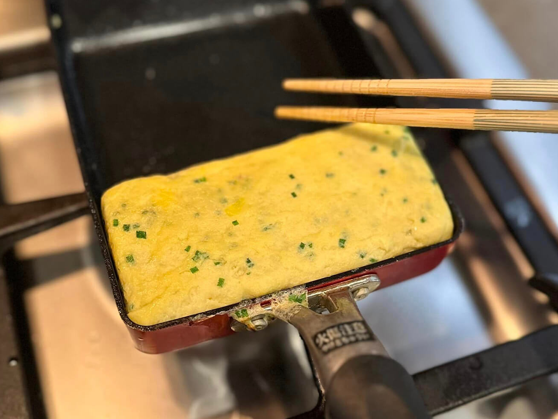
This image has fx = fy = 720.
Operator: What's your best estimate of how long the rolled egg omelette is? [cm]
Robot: 13.0 centimetres
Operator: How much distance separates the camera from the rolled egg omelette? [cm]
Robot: 28.1 centimetres
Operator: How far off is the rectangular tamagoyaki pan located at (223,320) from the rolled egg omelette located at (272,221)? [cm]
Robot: 4.4 centimetres
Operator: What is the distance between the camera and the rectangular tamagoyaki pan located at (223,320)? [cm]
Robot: 26.5 centimetres
